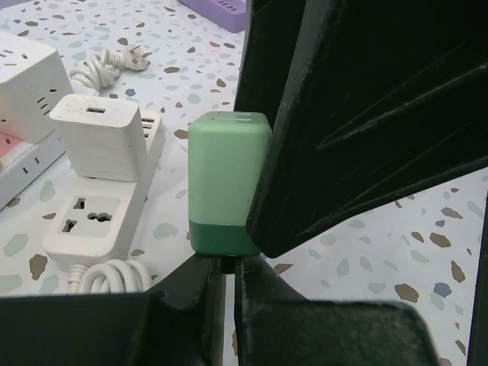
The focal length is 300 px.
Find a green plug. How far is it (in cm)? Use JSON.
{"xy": [227, 141], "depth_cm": 8.7}
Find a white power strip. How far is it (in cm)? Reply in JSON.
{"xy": [23, 164], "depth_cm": 24.5}
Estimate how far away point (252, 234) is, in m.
0.088
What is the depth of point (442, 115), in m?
0.073
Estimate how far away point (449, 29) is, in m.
0.065
